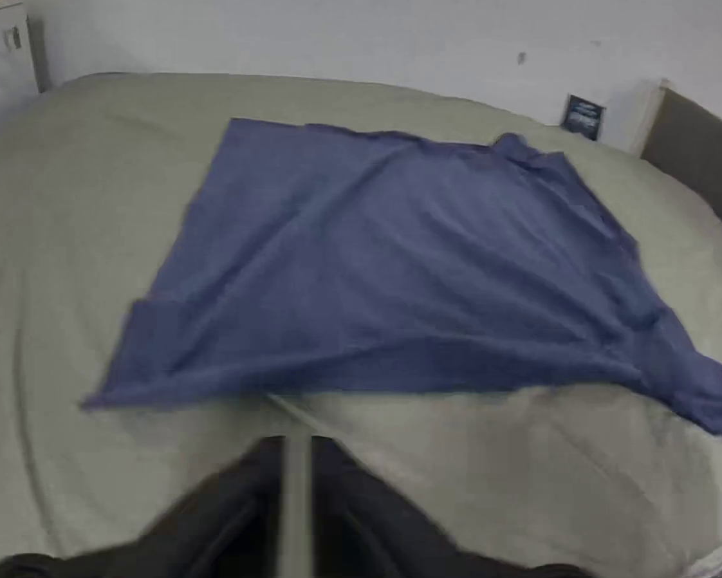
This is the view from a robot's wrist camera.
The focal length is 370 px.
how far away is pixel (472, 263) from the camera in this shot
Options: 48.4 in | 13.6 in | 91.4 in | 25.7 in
13.6 in
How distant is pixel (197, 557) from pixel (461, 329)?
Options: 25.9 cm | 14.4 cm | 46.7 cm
25.9 cm
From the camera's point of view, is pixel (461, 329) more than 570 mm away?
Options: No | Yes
No
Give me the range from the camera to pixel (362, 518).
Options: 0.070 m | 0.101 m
0.070 m
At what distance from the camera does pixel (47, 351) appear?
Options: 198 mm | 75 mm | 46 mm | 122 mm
198 mm
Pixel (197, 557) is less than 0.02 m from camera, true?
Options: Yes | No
No
